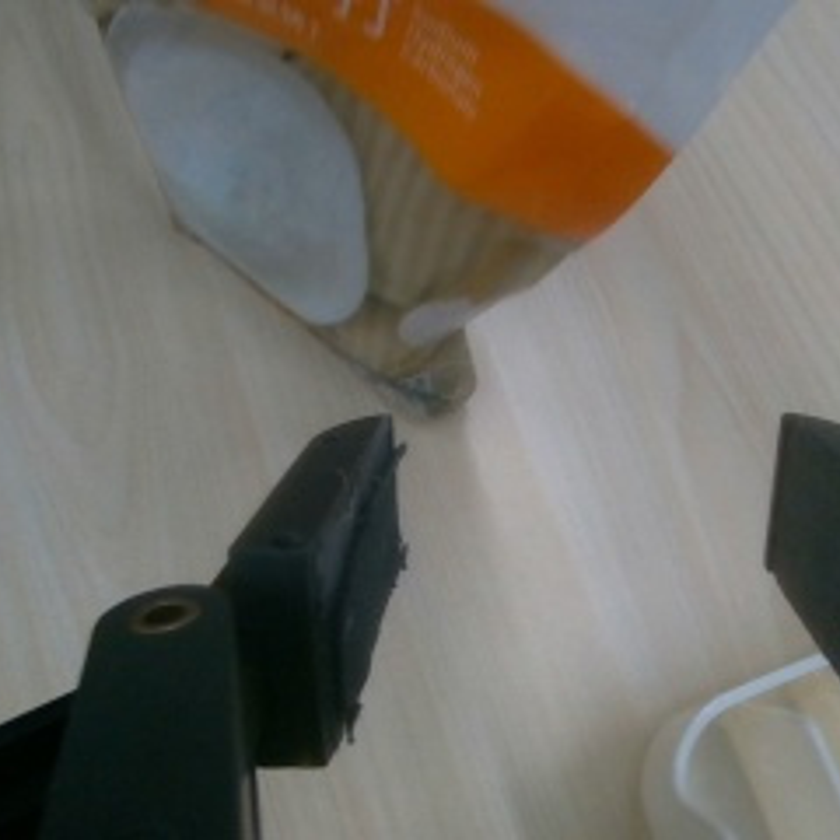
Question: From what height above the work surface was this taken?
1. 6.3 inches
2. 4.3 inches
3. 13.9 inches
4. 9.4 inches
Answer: 4

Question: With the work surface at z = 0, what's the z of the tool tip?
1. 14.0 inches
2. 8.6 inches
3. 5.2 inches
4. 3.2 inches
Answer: 3

